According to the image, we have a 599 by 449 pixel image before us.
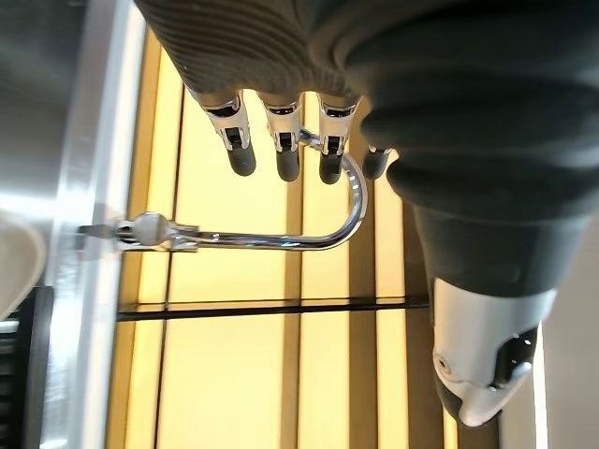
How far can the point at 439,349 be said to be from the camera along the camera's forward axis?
8.6 centimetres

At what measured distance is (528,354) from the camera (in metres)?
0.08

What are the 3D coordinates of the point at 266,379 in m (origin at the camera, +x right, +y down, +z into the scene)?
(-0.081, 0.288, 0.611)

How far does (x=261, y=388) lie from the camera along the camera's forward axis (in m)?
0.61

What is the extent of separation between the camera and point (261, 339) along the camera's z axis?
617 mm

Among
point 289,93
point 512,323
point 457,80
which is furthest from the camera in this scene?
point 289,93

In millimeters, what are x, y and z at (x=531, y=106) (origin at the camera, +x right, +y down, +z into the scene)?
(36, -22, 46)

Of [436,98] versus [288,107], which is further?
[288,107]

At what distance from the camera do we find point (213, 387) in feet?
1.90

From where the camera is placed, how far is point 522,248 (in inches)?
2.26

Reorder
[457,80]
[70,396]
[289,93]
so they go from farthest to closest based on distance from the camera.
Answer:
[70,396] > [289,93] > [457,80]

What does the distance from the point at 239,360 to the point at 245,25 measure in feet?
2.03

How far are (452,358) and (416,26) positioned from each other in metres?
0.08

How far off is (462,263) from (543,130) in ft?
0.10

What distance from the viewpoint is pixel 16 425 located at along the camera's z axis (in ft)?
0.88

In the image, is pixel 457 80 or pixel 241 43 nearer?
pixel 457 80

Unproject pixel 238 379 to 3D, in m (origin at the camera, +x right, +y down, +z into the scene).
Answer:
(-0.136, 0.280, 0.595)

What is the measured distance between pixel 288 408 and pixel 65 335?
44.6cm

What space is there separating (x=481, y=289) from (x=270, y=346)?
1.977ft

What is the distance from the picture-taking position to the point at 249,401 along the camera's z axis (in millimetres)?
598

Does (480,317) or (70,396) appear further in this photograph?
(70,396)

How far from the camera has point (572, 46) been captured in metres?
0.04
